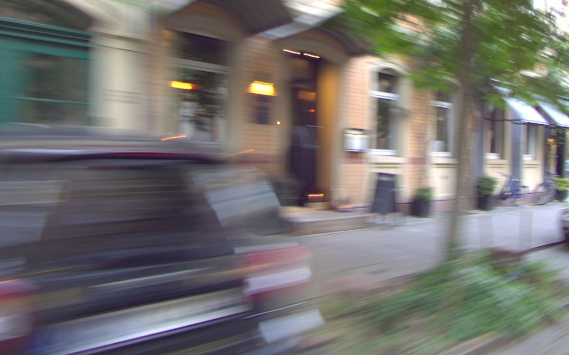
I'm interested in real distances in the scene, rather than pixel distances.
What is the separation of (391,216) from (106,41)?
6.26m

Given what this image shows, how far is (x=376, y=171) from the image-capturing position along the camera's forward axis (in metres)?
8.62

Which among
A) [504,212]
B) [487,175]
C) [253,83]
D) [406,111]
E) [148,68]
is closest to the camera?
[148,68]

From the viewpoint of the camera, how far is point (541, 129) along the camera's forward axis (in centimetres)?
1434

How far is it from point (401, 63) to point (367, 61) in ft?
3.71

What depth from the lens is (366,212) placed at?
842 cm

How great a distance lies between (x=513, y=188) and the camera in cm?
1279

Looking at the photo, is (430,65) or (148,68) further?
(148,68)

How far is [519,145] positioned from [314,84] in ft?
28.5

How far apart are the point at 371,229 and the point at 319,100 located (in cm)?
270

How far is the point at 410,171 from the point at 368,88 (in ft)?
7.20

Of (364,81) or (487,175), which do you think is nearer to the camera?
(364,81)

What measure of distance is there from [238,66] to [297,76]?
1.55m

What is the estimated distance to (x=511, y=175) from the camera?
40.5 feet

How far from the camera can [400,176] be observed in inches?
394

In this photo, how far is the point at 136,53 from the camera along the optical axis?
6093 millimetres

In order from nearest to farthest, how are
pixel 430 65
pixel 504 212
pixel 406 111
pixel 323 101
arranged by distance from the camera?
pixel 430 65
pixel 323 101
pixel 406 111
pixel 504 212

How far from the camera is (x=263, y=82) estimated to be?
298 inches

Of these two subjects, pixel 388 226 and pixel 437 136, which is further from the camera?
pixel 437 136

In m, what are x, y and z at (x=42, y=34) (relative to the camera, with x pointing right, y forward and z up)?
(-2.99, 5.56, 1.70)

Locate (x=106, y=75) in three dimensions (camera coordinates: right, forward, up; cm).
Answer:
(-232, 589, 128)

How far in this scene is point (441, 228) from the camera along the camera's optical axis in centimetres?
842

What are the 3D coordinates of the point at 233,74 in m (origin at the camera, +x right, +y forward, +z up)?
(-0.81, 7.25, 1.60)
